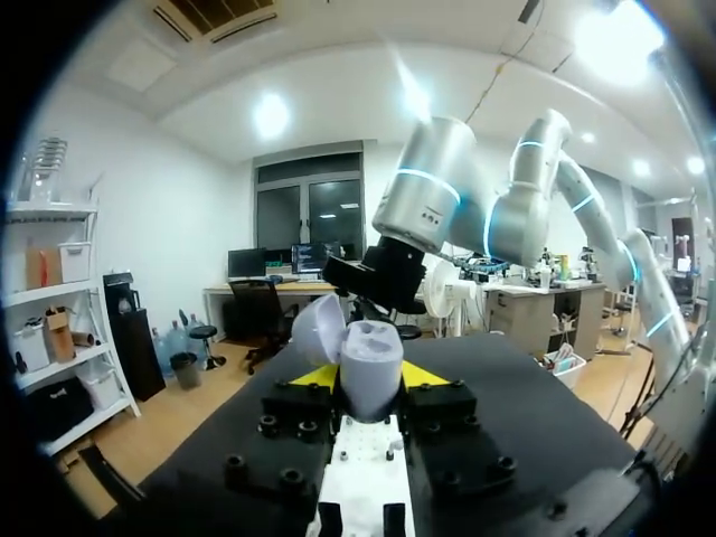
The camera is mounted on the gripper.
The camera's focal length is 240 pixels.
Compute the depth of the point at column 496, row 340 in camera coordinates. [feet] 2 ft
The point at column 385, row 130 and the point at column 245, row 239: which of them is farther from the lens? the point at column 245, row 239
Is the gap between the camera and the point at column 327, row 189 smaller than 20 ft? yes
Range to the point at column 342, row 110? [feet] 7 ft
